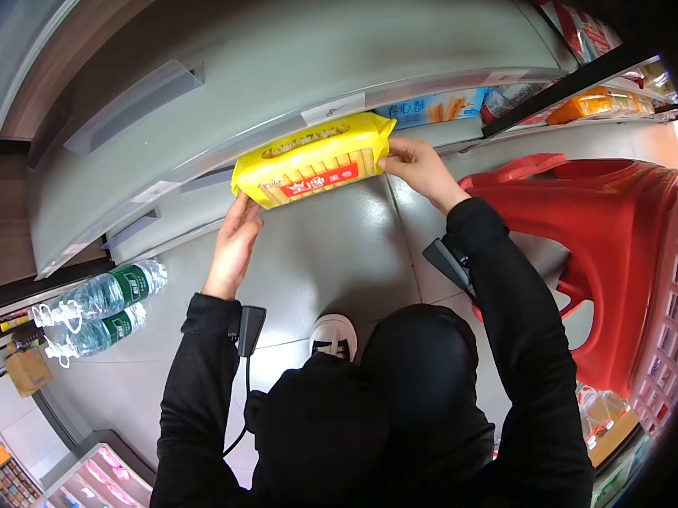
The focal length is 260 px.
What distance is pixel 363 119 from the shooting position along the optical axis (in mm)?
301

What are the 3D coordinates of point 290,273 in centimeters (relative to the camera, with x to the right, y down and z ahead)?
(-11.0, 4.3, 58.1)

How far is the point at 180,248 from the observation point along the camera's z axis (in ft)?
1.974

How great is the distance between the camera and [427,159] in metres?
0.288

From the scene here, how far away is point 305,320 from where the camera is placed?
1.992 feet

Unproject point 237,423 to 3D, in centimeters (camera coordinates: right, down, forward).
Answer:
(-12.2, 21.8, 26.0)

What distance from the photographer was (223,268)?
11.62 inches

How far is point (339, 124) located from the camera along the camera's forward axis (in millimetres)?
309

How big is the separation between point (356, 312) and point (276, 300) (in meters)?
0.190

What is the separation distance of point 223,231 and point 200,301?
94mm

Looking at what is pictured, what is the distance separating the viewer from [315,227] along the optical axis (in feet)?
1.855

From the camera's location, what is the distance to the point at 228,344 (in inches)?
11.61

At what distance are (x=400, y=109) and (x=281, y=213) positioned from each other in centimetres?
32.7

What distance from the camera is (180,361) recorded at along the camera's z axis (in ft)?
0.802

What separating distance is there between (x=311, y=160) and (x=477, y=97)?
31.3 centimetres

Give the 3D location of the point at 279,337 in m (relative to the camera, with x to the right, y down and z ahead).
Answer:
(-0.145, 0.209, 0.611)
